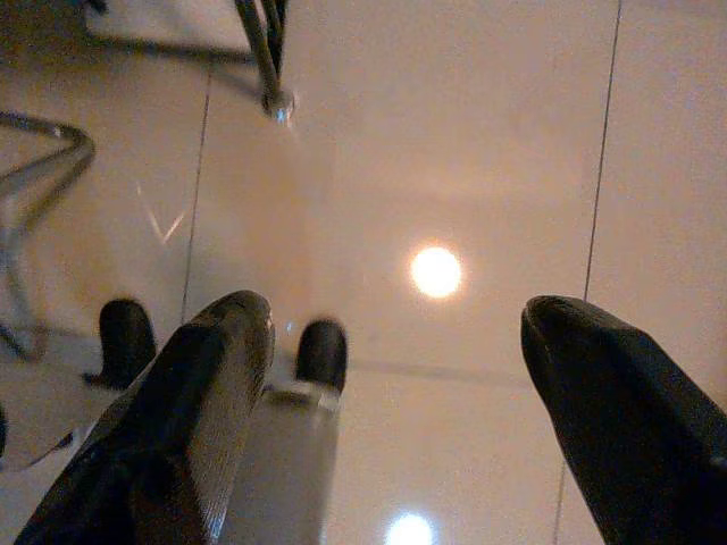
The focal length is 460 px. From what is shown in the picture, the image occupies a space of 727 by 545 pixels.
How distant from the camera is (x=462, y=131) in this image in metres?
0.630

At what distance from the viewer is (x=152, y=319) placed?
0.634m

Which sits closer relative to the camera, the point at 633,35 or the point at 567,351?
the point at 567,351

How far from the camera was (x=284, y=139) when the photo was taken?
62.9 centimetres

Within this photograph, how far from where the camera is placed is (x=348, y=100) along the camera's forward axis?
0.626m

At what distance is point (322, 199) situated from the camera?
634 mm

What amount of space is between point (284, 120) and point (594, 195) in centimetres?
44.0

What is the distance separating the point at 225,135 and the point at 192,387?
2.035ft

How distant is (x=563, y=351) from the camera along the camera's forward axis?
85 millimetres

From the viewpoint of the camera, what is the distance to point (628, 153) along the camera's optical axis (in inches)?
25.14

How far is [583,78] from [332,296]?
0.462 metres

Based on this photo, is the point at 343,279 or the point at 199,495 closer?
the point at 199,495

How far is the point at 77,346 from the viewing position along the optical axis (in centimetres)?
62.7

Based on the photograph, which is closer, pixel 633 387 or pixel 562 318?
pixel 633 387

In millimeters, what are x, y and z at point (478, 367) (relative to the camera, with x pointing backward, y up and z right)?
(-638, -140, 159)

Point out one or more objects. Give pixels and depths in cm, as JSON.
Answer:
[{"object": "tiled floor", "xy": [477, 136], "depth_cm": 63.0}]

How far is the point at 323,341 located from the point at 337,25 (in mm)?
428

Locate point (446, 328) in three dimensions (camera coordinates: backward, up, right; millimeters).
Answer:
(-639, -86, 115)
